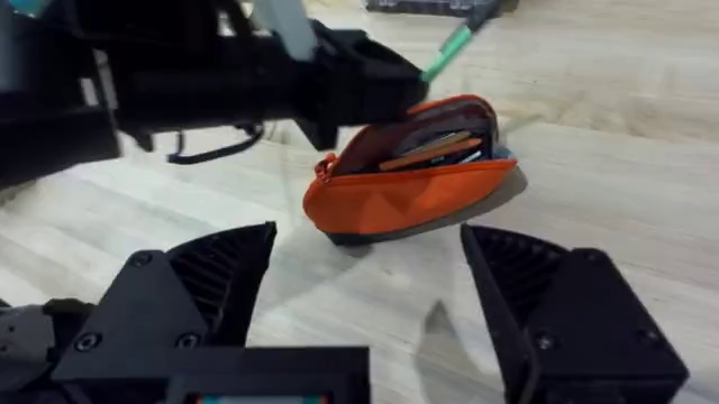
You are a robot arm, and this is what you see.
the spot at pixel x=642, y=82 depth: 43.8 cm.
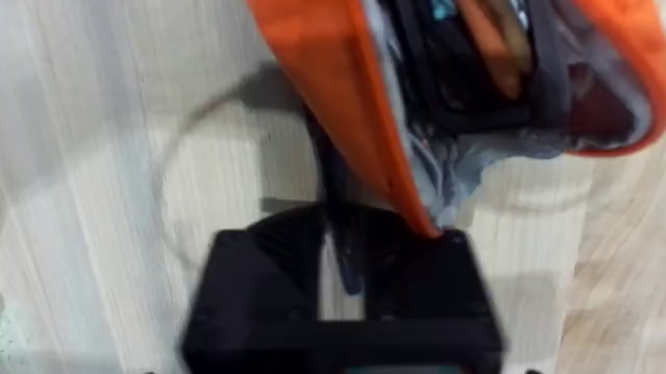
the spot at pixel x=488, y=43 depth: 14.8 cm.
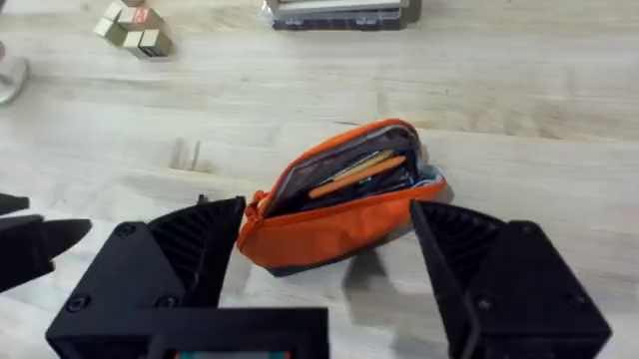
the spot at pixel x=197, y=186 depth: 50.6 cm.
